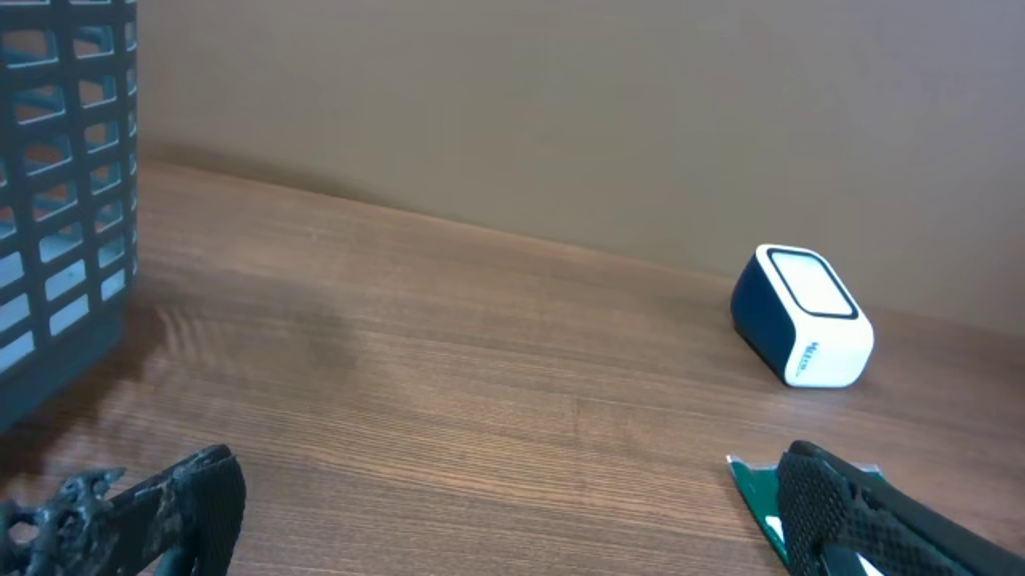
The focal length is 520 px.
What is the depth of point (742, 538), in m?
0.305
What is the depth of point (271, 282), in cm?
43.3
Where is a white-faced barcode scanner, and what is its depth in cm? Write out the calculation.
Location: (803, 325)
Opposite edges: (750, 260), (856, 378)
Size in the image = √((856 − 750)² + (378 − 260)²) = 159 px
Actual size ≈ 13.9 cm
Depth = focal length × actual size ÷ size in the image = 520 × 13.9 ÷ 159 = 45.5 cm
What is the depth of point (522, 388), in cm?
38.4
